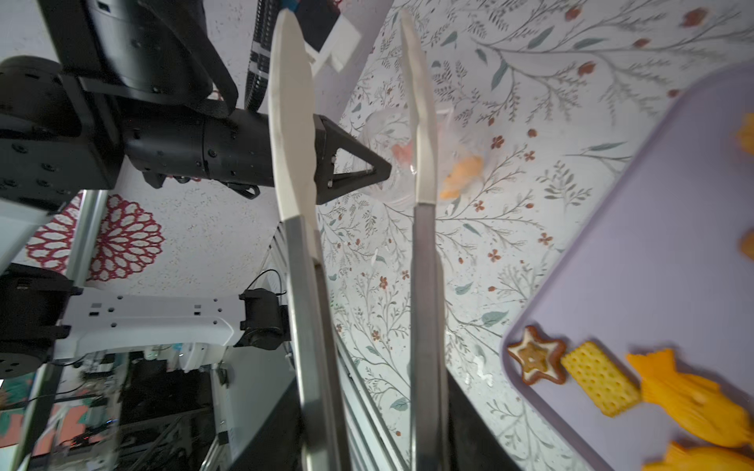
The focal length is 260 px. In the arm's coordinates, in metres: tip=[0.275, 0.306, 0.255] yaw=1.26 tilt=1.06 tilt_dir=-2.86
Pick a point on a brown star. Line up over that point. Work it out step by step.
Brown star: at (537, 360)
Spot straight below the gripper: (546, 352)
Error right in the picture ≈ -0.008 m
Error up in the picture ≈ -0.007 m
Picture right, in the arm's axes = (cos(yaw), sin(yaw)) = (cos(1.26), sin(1.26)) = (0.306, 0.952)
Picture up, in the arm's axes = (-sin(yaw), cos(yaw)) = (-0.952, 0.306)
Move = error right × picture right + error up × picture up = -0.008 × (0.306, 0.952) + (-0.007) × (-0.952, 0.306) = (0.004, -0.010) m
Target = tip + move = (0.275, 0.306) + (0.004, -0.010) = (0.279, 0.296) m
Length of the move = √(0.004² + (-0.010)²) = 0.011 m
Lined up before the move (within 0.02 m)? 0.011 < 0.02, so yes
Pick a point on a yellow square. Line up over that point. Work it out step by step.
Yellow square: at (599, 378)
Spot straight below the gripper: (546, 352)
Error right in the picture ≈ 0.034 m
Error up in the picture ≈ -0.017 m
Picture right, in the arm's axes = (cos(yaw), sin(yaw)) = (cos(1.26), sin(1.26)) = (0.306, 0.952)
Picture up, in the arm's axes = (-sin(yaw), cos(yaw)) = (-0.952, 0.306)
Move = error right × picture right + error up × picture up = 0.034 × (0.306, 0.952) + (-0.017) × (-0.952, 0.306) = (0.027, 0.027) m
Target = tip + move = (0.275, 0.306) + (0.027, 0.027) = (0.302, 0.333) m
Length of the move = √(0.027² + 0.027²) = 0.038 m
Lined up before the move (within 0.02 m)? 0.038 ≥ 0.02, so no
